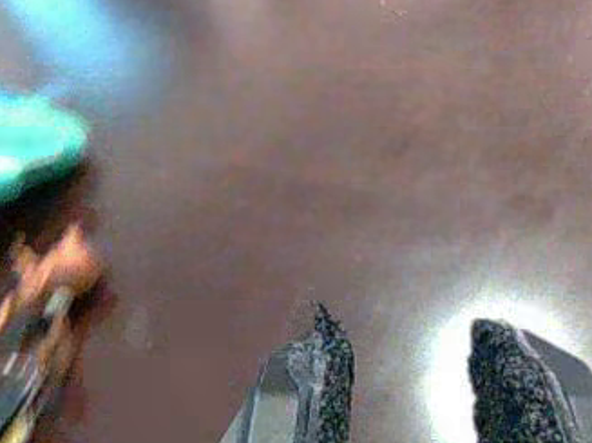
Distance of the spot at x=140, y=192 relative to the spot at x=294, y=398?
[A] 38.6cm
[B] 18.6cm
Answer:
B
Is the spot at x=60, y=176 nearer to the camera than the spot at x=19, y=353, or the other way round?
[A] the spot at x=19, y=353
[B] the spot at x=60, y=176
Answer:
A
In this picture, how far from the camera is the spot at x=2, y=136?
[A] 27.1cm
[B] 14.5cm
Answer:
A
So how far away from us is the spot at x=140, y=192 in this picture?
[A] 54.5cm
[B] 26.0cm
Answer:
B
